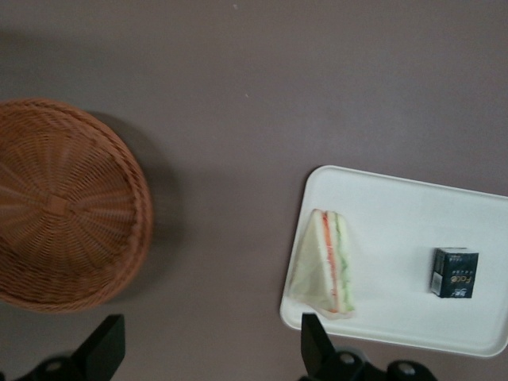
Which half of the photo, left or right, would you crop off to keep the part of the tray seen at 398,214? left
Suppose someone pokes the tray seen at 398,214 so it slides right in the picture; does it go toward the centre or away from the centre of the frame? away from the centre
